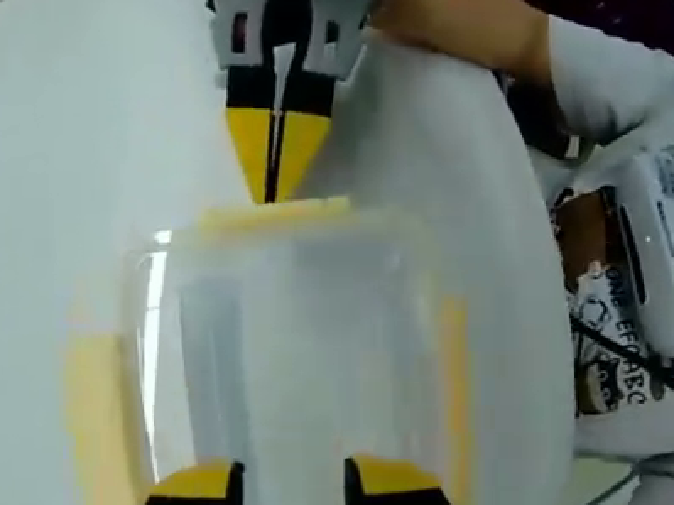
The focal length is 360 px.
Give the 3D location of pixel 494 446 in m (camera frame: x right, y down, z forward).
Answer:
(0.114, 0.128, 0.203)

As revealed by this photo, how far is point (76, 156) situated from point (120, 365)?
17.0 centimetres

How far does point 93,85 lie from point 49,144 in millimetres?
67

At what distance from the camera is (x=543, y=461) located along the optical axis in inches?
8.05

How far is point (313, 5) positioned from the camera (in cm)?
15.1

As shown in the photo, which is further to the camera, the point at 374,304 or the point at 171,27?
the point at 171,27

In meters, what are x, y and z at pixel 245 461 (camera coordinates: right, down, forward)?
(-0.052, 0.124, 0.181)

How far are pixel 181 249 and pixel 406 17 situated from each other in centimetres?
26.4

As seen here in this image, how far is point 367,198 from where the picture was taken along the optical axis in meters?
0.24

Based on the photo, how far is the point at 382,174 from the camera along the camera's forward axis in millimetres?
243

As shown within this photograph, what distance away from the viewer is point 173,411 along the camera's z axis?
0.18 m

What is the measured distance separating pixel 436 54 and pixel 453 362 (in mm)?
266

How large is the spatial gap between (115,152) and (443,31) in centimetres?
28.9

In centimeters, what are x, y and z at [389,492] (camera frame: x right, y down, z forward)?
(1.6, 6.3, 8.0)

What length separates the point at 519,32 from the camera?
0.843 feet

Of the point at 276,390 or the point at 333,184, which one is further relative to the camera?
the point at 333,184

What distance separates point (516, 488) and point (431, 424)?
98mm

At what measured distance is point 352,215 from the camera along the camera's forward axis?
0.760 feet

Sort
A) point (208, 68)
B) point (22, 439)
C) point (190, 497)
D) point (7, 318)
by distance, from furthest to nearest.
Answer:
point (208, 68), point (7, 318), point (22, 439), point (190, 497)

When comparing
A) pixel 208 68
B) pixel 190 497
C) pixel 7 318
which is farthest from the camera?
pixel 208 68

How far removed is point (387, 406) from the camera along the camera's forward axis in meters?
0.20

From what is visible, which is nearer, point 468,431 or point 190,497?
point 190,497

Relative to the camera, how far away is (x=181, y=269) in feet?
0.68
